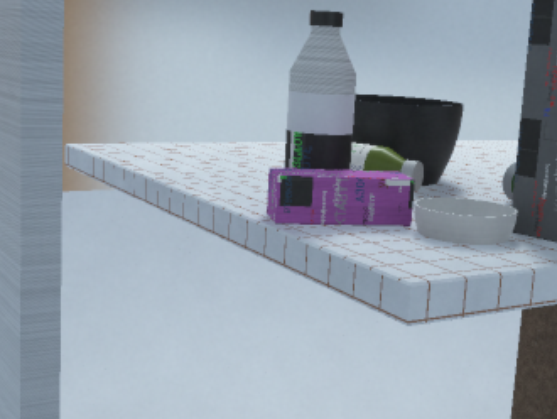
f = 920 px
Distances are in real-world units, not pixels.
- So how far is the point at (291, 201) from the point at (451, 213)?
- 14.7 cm
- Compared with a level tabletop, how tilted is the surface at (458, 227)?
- 80°
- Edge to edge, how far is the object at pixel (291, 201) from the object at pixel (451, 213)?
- 0.5 cm
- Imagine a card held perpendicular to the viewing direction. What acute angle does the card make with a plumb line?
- 11°
